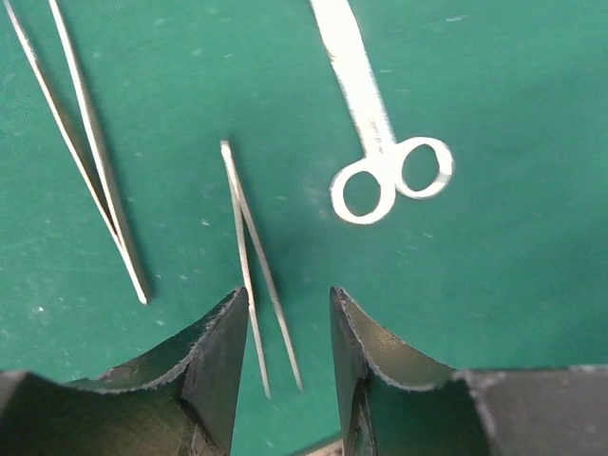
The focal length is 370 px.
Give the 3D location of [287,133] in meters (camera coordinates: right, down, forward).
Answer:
(-0.010, -0.042, 0.159)

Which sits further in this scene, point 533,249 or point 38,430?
point 533,249

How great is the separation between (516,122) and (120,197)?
0.180 meters

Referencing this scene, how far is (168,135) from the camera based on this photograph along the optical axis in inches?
6.11

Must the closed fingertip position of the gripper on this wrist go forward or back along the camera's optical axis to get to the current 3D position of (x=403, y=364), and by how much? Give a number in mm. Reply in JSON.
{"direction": "back", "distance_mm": 73}

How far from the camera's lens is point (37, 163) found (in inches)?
6.04

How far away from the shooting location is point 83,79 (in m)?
0.146

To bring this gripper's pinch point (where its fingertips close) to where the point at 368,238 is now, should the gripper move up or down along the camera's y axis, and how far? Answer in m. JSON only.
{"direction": "up", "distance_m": 0.021}

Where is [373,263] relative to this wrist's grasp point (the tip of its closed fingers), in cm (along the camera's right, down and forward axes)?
(3.9, -0.9, 3.3)

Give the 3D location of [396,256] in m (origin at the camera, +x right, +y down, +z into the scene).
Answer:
(0.042, 0.012, 0.181)

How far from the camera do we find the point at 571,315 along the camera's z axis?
200mm

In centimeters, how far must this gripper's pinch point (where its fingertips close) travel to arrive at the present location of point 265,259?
3.2

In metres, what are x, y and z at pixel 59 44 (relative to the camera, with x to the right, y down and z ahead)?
(-0.097, -0.072, 0.142)

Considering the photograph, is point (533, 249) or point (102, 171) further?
point (533, 249)

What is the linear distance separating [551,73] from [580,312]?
0.127 metres

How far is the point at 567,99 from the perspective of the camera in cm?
16.6

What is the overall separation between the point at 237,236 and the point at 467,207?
110mm

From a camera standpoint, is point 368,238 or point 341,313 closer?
point 341,313

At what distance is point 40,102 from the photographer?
14.7 cm

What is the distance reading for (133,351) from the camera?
0.600ft

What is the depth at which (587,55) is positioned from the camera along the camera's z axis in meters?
0.161

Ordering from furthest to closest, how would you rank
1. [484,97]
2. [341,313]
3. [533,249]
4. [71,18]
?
[533,249] → [484,97] → [71,18] → [341,313]

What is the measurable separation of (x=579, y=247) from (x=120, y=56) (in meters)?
0.232

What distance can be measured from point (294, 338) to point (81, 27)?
0.533ft

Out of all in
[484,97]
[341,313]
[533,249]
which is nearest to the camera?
[341,313]

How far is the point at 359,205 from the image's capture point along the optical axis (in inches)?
6.76

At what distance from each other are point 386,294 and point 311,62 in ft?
0.372
